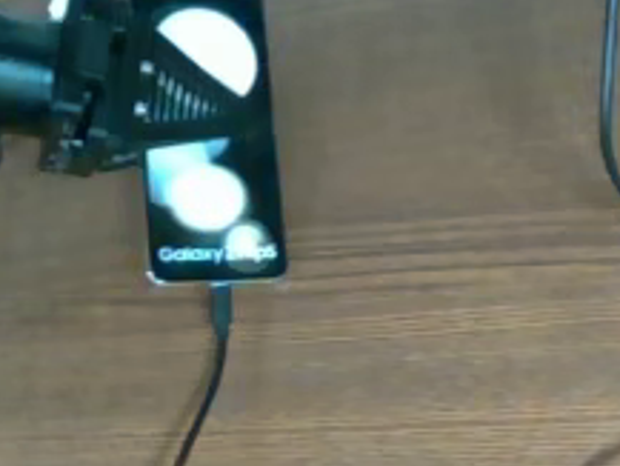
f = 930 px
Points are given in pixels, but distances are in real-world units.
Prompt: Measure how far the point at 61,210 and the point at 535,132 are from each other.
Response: Around 270 millimetres.

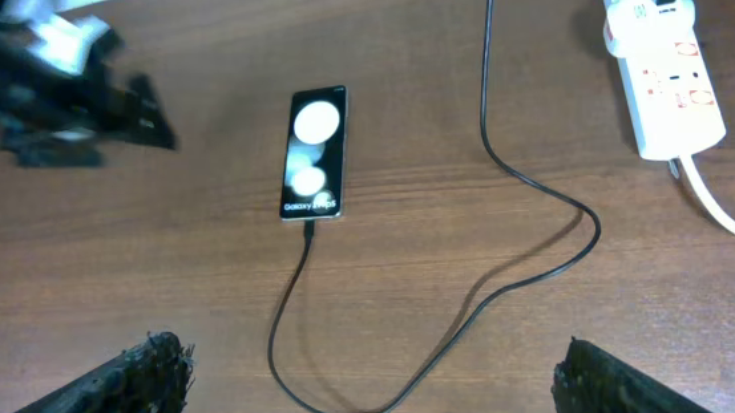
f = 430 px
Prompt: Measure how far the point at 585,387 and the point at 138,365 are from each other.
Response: Around 84 millimetres.

